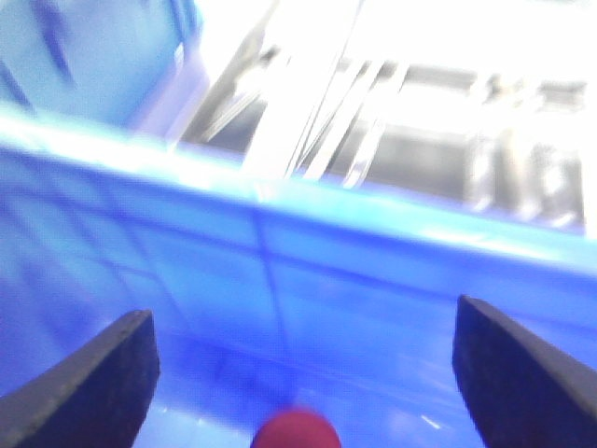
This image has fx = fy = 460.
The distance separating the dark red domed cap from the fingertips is 3.9 in.
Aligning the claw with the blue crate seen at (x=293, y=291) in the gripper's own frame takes 0.2 in to the left and 1.5 in down.
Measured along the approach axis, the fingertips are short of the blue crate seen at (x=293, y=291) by 3.4 in.
